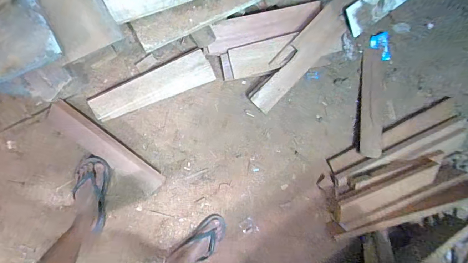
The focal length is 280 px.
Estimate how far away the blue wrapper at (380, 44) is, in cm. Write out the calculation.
Opposite edges: (383, 31), (383, 60)
True size ≈ 12.7 cm
Size in the image = 60 - 31 = 29 px
Depth = focal length * true size / size in the image = 280 * 12.7 / 29 = 122.6 cm
